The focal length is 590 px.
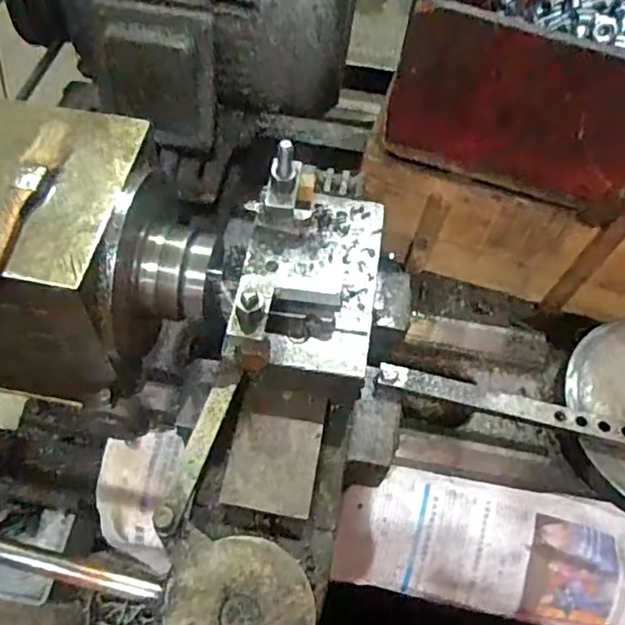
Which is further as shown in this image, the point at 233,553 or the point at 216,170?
the point at 216,170

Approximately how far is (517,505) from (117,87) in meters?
0.58

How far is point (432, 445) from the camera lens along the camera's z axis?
51.2cm

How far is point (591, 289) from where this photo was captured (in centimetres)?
68.7

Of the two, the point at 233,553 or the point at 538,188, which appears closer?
the point at 233,553

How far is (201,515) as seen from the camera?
0.44 metres

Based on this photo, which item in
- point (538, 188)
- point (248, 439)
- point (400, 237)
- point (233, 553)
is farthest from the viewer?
point (400, 237)

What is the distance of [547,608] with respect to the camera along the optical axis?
0.56 m

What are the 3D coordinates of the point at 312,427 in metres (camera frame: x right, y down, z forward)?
(-0.001, 0.092, 0.469)

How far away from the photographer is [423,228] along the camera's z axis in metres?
0.68

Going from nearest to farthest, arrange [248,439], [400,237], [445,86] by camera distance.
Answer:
[248,439], [445,86], [400,237]

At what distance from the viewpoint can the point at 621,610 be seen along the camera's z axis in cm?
55.8

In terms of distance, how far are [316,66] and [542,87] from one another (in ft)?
0.77

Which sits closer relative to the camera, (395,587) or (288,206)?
(288,206)

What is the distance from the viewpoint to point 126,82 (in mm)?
599

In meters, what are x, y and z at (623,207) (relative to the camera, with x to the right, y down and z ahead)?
(0.295, -0.099, 0.581)

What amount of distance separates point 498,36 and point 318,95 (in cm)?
23.2

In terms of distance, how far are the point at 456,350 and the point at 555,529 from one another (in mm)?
195

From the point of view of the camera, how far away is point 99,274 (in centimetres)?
37.7

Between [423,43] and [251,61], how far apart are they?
0.640 ft

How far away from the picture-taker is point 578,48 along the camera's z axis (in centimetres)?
48.2

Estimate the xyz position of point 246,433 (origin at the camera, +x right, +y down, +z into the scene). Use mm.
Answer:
(-53, 97, 462)

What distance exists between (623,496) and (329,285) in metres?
0.30
